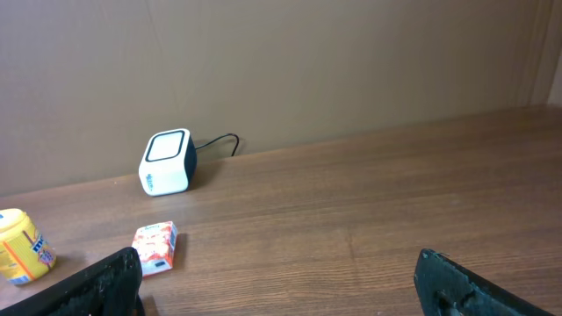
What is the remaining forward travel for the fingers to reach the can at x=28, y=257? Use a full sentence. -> Along the tool axis, the can at x=28, y=257 sits beyond the tool tip by 21.3 cm.
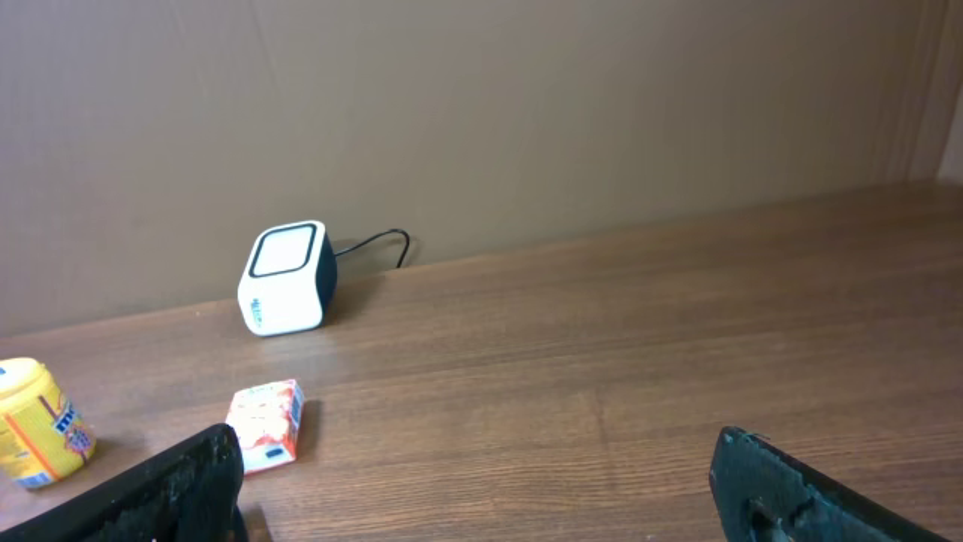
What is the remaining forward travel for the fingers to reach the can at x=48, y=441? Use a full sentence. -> Along the tool axis, the can at x=48, y=441 sits beyond the tool tip by 21.3 cm.
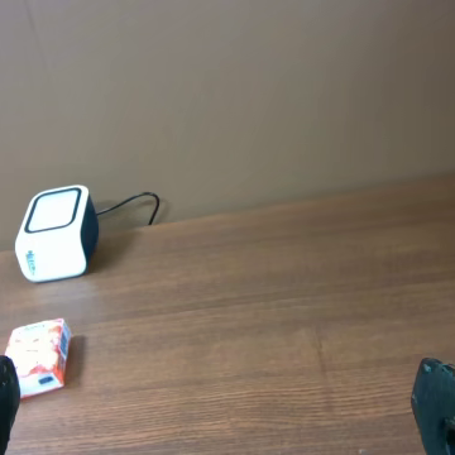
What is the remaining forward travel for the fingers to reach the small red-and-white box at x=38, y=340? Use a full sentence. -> Along the tool axis, the small red-and-white box at x=38, y=340 sits beyond the tool tip by 22.8 cm.
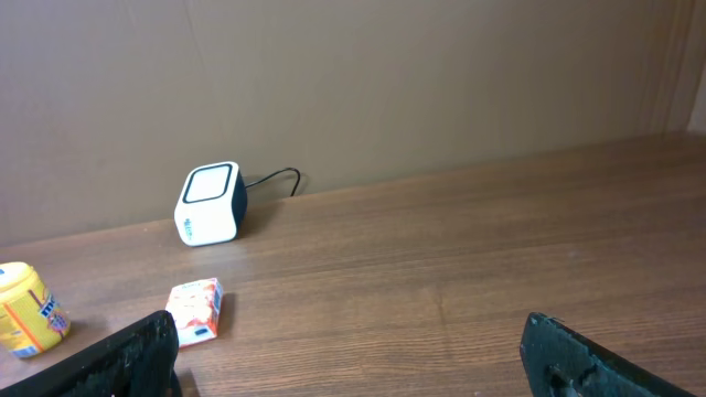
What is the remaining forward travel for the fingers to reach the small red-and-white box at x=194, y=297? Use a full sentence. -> Along the tool axis, the small red-and-white box at x=194, y=297 sits beyond the tool tip by 22.8 cm.
